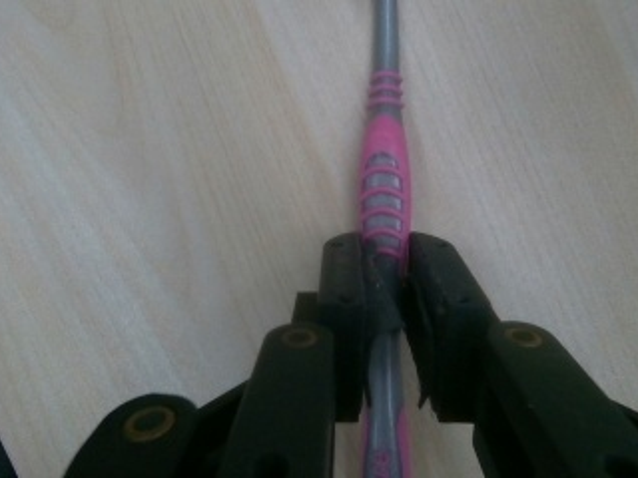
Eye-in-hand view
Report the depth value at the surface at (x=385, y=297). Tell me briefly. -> The estimated depth of the surface at (x=385, y=297) from the camera is 3.5 inches.
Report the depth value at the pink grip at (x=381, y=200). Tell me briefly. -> The estimated depth of the pink grip at (x=381, y=200) from the camera is 3.5 inches.
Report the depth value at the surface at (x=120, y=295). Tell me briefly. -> The estimated depth of the surface at (x=120, y=295) from the camera is 4.7 inches.
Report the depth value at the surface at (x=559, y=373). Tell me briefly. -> The estimated depth of the surface at (x=559, y=373) from the camera is 2.4 inches.
